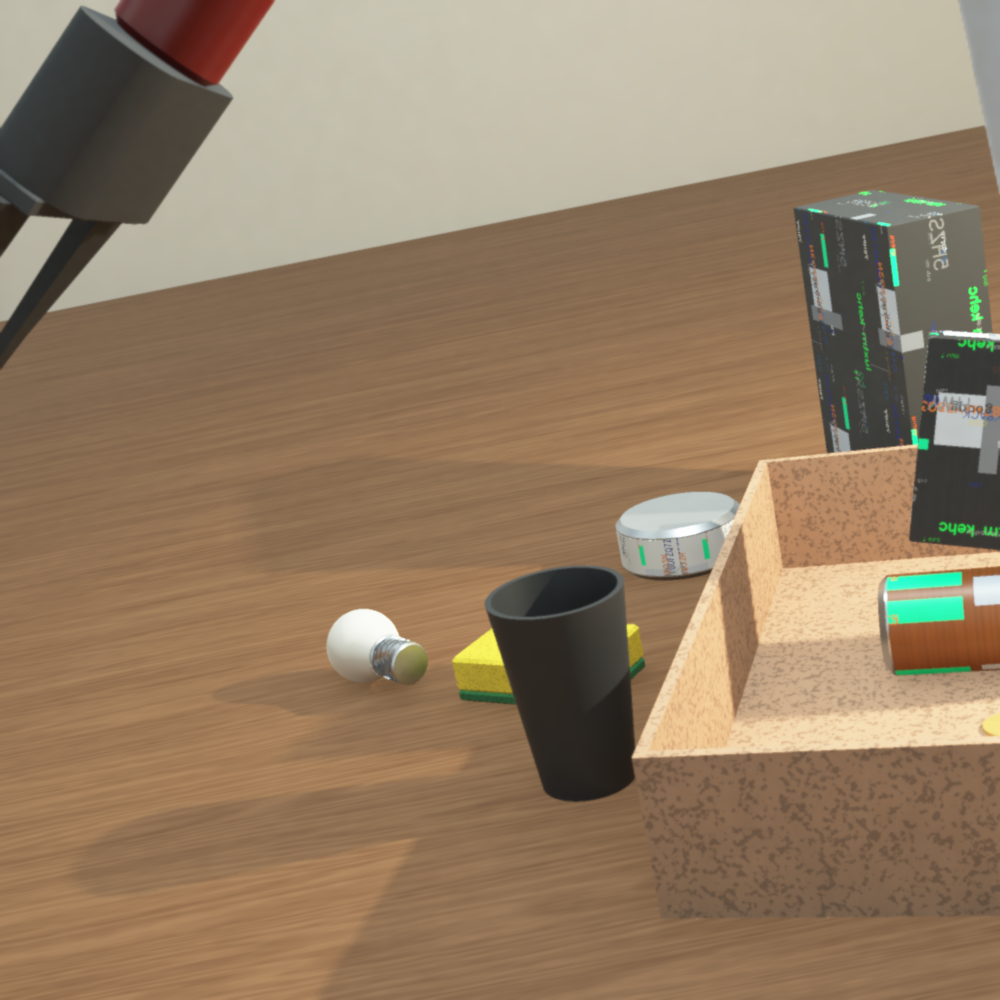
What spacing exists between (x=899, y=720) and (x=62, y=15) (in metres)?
2.637

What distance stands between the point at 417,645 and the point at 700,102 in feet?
7.819

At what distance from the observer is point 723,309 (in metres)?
1.881

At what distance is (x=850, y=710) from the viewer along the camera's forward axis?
31.91 inches

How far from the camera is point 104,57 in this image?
48.6cm

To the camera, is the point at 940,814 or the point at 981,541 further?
the point at 981,541

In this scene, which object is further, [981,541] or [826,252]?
[826,252]

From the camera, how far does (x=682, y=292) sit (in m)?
2.038

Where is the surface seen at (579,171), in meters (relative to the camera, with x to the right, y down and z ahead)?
(0.157, -0.647, 3.133)

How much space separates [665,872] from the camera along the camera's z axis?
25.93 inches

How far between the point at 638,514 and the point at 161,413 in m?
0.992

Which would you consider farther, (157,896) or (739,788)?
(157,896)

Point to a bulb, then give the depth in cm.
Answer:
(373, 650), 94.4 cm

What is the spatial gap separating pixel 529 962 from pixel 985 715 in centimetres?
27.0

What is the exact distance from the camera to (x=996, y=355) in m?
0.775

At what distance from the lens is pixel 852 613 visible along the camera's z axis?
93.0cm

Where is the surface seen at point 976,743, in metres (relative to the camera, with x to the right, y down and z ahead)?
(0.180, 0.092, 0.603)

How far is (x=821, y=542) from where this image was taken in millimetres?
1008
